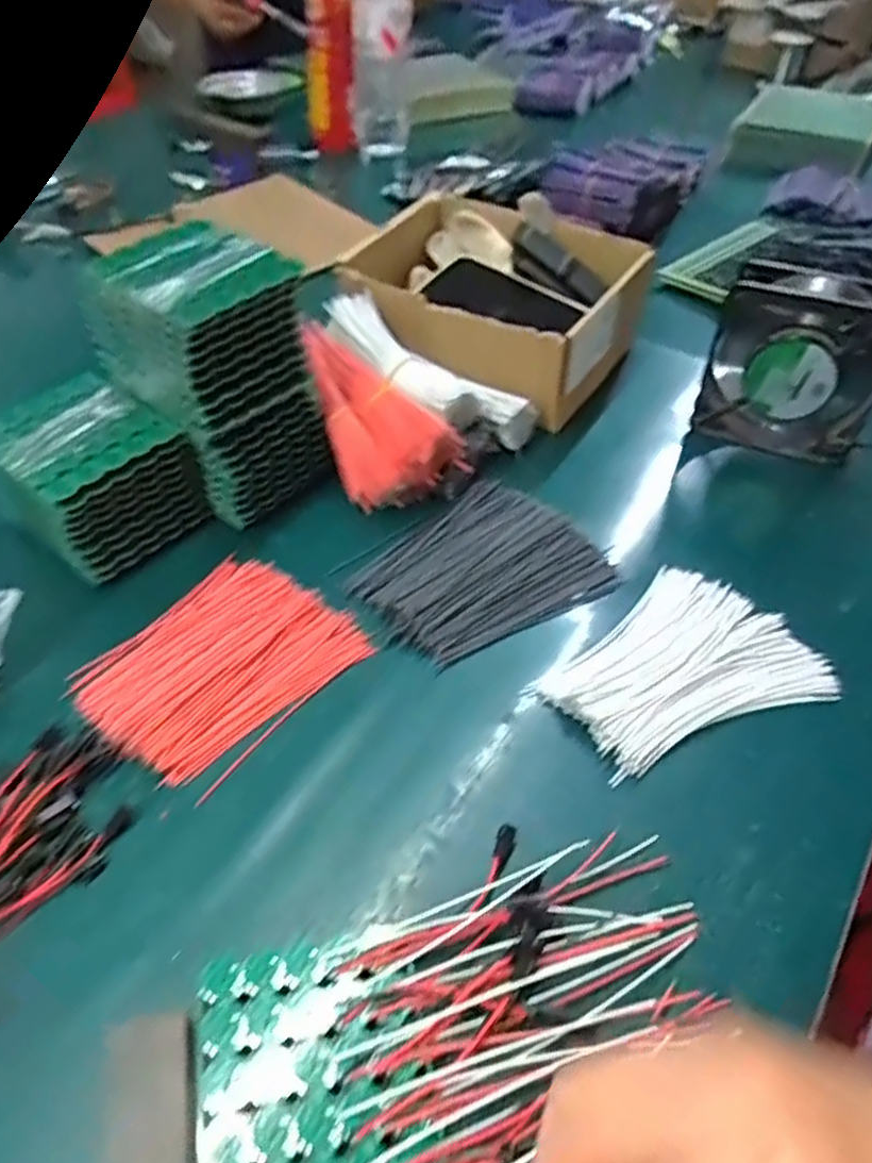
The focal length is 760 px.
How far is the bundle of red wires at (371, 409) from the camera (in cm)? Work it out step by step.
Edges: (310, 322), (367, 511)
True size ≈ 14.6 cm
Size in the image = √((367 − 310)² + (511 − 322)²) = 197 px
Depth = focal length × true size / size in the image = 760 × 14.6 / 197 = 56.3 cm
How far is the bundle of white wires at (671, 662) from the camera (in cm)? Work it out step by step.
Edges: (611, 784), (792, 630)
True size ≈ 14.1 cm
Size in the image = √((792 − 611)² + (784 − 630)²) = 238 px
Depth = focal length × true size / size in the image = 760 × 14.1 / 238 = 45.0 cm
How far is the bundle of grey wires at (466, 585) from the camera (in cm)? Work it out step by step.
Edges: (395, 643), (564, 516)
True size ≈ 14.3 cm
Size in the image = √((564 − 395)² + (643 − 516)²) = 211 px
Depth = focal length × true size / size in the image = 760 × 14.3 / 211 = 51.5 cm
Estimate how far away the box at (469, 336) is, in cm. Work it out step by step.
Edges: (388, 221), (624, 358)
True size ≈ 23.4 cm
Size in the image = √((624 − 388)² + (358 − 221)²) = 273 px
Depth = focal length × true size / size in the image = 760 × 23.4 / 273 = 65.1 cm
